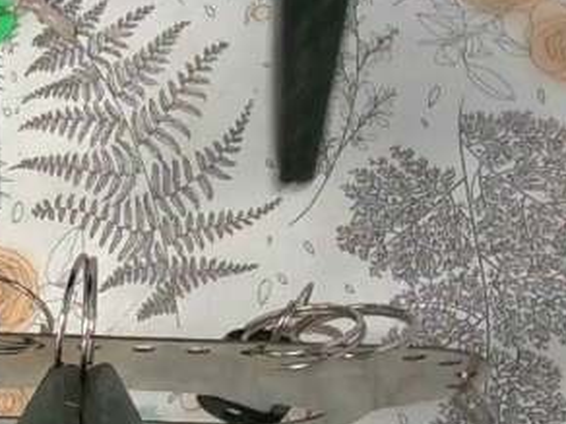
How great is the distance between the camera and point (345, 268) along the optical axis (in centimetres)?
32.3

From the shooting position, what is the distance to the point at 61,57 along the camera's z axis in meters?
0.36

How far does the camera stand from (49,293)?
1.058 feet

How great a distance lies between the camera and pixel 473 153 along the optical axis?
0.34 m

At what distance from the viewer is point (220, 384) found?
0.17 m

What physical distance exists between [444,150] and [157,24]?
12.7 cm

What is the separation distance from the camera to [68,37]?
0.36 m

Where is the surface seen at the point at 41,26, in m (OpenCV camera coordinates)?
(-0.106, -0.082, 0.362)

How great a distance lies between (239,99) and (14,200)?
10.1 cm

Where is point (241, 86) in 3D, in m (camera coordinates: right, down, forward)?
(-0.018, -0.051, 0.349)

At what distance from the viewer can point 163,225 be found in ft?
1.08

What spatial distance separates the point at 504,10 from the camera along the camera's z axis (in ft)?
1.16

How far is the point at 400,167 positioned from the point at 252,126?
5.8cm

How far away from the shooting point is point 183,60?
354 millimetres

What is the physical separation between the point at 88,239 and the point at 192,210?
43 millimetres

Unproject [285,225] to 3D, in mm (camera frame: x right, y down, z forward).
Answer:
(0, 5, 329)

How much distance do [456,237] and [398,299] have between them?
31mm

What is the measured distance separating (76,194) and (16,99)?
53 mm
